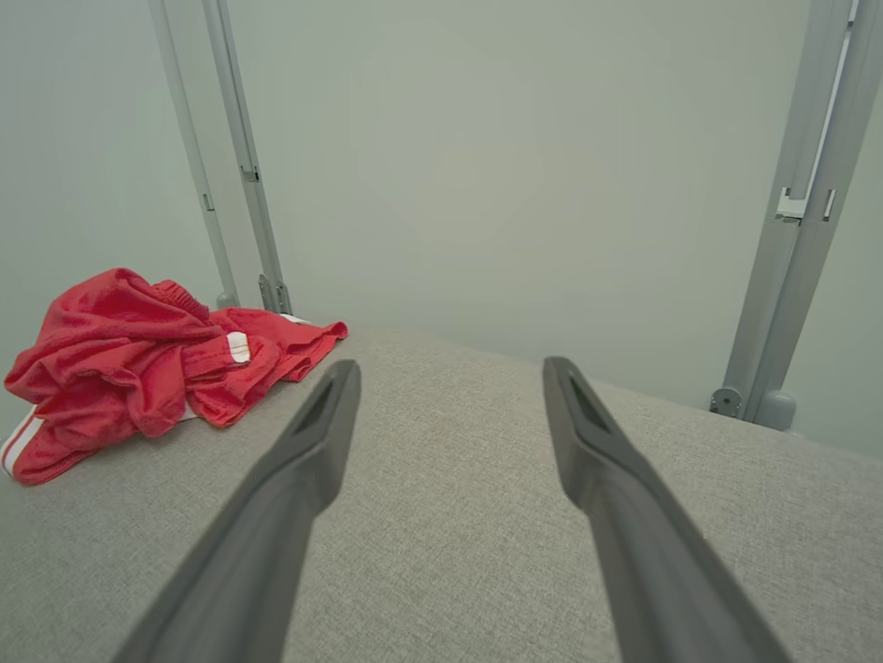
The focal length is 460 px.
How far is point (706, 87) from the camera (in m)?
0.509
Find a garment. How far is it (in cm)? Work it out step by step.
Position in the image: (144, 364)
Edge pixels: (136, 273), (181, 420)
Apparent size = √((181 − 136)² + (420 − 273)²) = 154 px
Physical size ≈ 13.0 cm
Depth = focal length × physical size ÷ apparent size = 460 × 13.0 ÷ 154 = 38.8 cm
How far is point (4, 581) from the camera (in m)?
0.271
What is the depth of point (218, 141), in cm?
97.3
